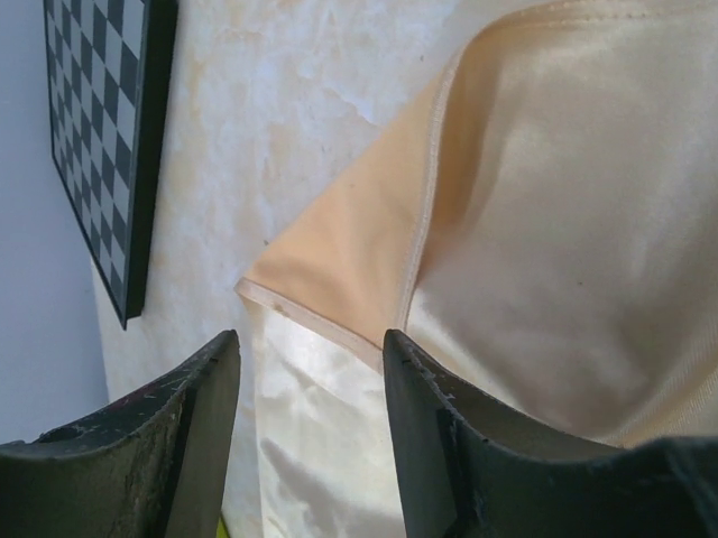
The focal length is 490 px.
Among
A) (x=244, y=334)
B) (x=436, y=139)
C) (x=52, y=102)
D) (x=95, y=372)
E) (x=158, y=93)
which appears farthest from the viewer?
(x=95, y=372)

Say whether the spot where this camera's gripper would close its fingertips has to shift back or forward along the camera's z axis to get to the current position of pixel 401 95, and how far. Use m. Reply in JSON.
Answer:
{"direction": "forward", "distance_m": 0.032}

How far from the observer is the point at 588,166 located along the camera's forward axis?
0.135 m

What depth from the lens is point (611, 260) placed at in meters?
0.135

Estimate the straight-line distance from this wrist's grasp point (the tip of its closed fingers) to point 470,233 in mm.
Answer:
66

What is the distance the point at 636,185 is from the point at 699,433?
6.4cm

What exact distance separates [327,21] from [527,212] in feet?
0.394

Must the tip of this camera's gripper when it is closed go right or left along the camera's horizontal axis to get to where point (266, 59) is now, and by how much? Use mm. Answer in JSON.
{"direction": "left", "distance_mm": 32}

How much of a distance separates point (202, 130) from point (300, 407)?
186 mm

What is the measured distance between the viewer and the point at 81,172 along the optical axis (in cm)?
49.2

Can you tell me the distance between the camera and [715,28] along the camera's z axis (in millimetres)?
111

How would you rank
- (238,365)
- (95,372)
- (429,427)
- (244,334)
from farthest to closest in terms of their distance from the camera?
(95,372)
(244,334)
(238,365)
(429,427)

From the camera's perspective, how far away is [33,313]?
64.6cm

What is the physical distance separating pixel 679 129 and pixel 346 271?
134 millimetres

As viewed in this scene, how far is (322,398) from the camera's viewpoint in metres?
0.255

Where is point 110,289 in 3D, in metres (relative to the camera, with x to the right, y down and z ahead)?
(-0.254, 0.021, 0.477)

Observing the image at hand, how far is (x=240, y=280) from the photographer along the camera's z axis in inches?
11.53

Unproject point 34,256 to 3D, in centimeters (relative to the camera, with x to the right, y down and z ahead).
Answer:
(-44.5, -1.8, 62.9)

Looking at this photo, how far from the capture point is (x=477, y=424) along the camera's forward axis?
80 mm

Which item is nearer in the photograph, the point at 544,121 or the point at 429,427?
the point at 429,427

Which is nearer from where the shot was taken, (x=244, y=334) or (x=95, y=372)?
(x=244, y=334)

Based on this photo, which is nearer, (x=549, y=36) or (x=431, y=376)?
(x=431, y=376)

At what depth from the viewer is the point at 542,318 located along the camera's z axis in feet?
0.506

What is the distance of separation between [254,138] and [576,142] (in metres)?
0.176

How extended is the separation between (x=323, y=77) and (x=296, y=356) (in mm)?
145

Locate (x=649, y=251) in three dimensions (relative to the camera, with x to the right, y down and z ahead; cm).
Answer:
(7.3, -0.4, 12.8)

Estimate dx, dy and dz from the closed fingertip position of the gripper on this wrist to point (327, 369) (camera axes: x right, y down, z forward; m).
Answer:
(-0.002, 0.030, 0.099)
